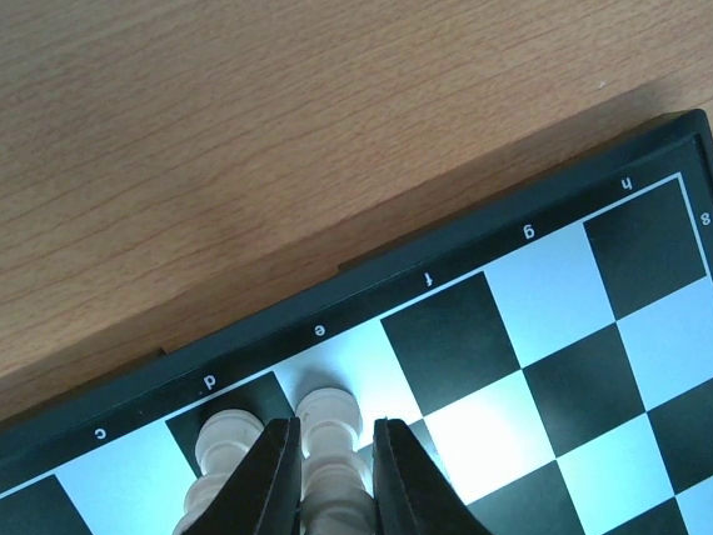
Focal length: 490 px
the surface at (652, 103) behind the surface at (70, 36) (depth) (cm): 3.0
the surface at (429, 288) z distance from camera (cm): 13.4
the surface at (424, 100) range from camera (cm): 14.3
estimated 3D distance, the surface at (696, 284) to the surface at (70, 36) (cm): 18.9
